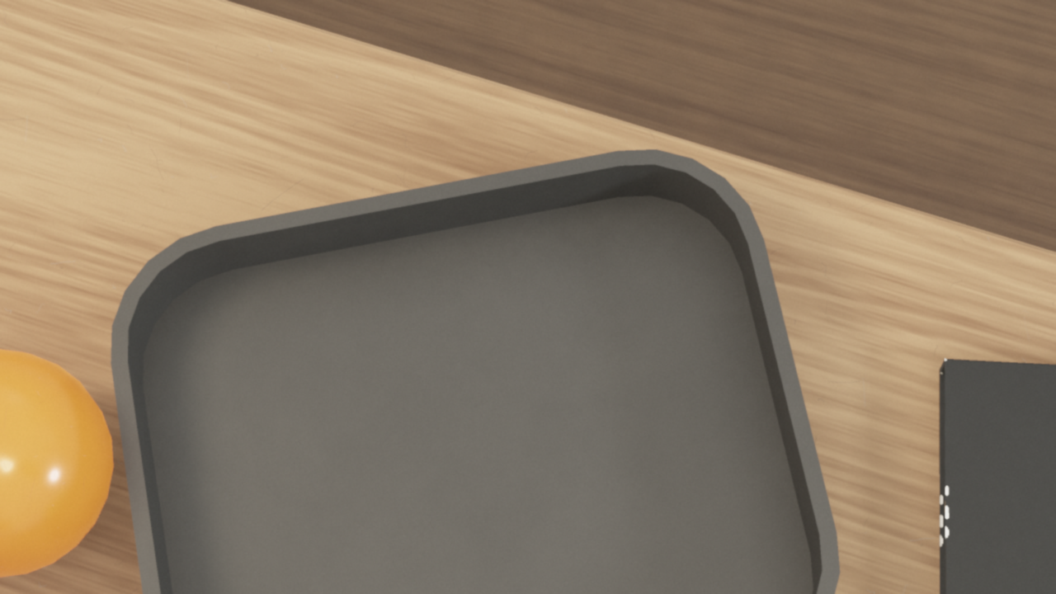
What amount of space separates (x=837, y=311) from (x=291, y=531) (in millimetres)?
210

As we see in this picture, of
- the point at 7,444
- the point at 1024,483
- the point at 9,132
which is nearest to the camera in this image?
the point at 7,444

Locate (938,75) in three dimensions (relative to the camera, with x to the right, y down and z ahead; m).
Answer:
(0.334, -0.180, 1.821)

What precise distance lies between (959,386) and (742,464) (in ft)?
0.265

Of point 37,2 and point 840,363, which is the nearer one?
point 840,363

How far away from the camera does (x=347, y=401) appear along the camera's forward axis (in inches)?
31.28

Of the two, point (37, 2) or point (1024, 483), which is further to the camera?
point (37, 2)

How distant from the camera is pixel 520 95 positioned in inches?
32.94

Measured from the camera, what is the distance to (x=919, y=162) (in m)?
1.795

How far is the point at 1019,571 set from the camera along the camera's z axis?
75.9cm

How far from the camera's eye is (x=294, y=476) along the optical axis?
30.92 inches

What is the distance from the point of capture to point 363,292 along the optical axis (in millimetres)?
808

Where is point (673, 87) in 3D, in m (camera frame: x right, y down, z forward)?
(0.119, -0.170, 1.821)

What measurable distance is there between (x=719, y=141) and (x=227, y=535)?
1.079 metres

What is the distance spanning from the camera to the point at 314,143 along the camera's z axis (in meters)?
0.832

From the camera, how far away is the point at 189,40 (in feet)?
2.778

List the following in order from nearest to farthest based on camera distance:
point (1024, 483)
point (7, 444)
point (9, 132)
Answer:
1. point (7, 444)
2. point (1024, 483)
3. point (9, 132)

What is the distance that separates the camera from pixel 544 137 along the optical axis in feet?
2.726

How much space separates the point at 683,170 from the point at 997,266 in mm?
122

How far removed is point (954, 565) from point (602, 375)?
13.9cm

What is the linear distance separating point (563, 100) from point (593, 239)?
101.6 cm

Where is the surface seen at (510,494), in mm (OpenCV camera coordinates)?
(-6, 69, 782)
